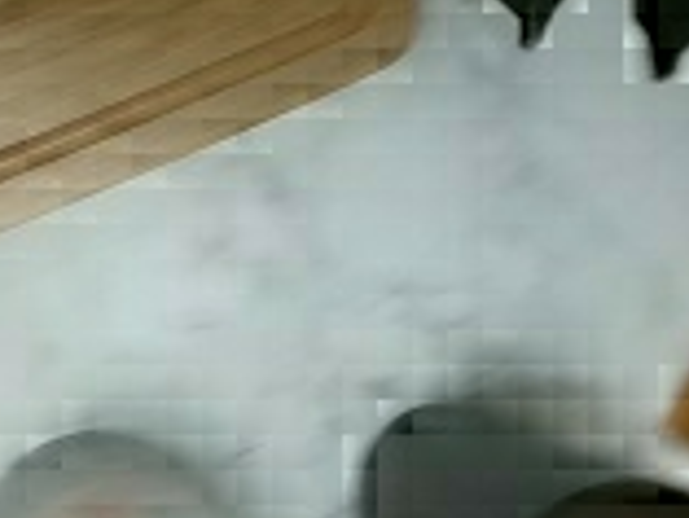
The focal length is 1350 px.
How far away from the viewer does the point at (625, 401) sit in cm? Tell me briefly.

The distance between the lens and the point at (625, 401) is 53.2 cm.

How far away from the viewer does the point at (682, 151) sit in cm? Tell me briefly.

The distance between the lens and the point at (682, 151) is 52.4 cm.

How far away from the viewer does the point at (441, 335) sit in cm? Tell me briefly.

The distance between the lens and the point at (441, 335) is 51.1 cm.

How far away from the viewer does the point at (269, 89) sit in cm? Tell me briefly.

The distance between the lens and the point at (269, 89) is 46.7 cm.

